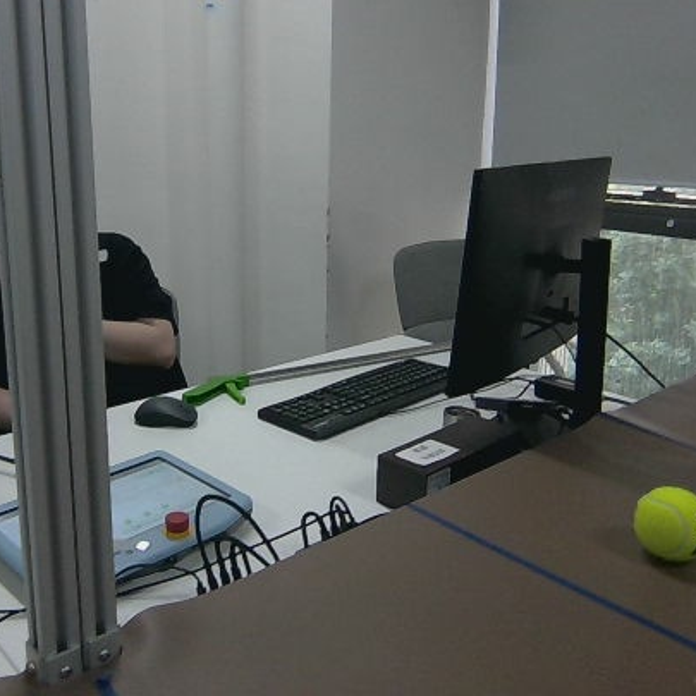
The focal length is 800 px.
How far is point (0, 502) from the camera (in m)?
1.08
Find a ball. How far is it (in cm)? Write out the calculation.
Location: (672, 519)
Edge pixels: (673, 487), (673, 561)
Span in the image = 561 - 487 = 74 px
Real span ≈ 6.7 cm
Depth = focal length · real span / span in the image = 800 · 6.7 / 74 = 72.4 cm
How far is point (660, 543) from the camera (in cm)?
74.4
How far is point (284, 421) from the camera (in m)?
1.33
